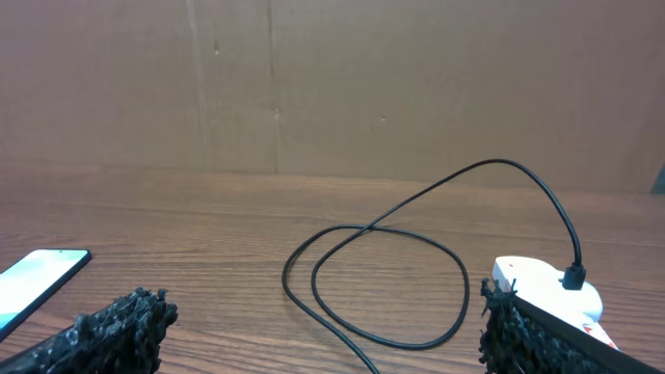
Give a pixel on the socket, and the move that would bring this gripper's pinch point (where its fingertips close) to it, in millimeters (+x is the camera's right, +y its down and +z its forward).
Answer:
(546, 289), offset (185, 53, 190)

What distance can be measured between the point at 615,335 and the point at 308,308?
287mm

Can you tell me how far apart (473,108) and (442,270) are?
304mm

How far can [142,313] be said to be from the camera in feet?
0.272

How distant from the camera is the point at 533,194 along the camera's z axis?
0.565 meters

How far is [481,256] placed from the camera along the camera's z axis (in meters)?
0.416

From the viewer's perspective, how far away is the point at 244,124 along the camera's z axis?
62.7 cm

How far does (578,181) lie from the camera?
585 mm

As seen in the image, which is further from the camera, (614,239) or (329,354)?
(614,239)

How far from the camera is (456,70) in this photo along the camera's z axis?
1.778 ft

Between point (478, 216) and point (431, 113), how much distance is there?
190 mm

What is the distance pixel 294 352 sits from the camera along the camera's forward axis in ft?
0.969

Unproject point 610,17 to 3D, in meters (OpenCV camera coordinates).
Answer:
(0.403, -0.242, 0.481)

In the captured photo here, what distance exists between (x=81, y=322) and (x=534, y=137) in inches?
25.43

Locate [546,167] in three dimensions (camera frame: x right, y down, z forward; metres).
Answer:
(0.378, -0.031, 0.584)

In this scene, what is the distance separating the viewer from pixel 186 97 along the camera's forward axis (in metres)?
0.624

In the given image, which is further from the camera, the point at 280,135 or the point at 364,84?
the point at 280,135

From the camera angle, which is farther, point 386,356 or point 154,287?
point 154,287
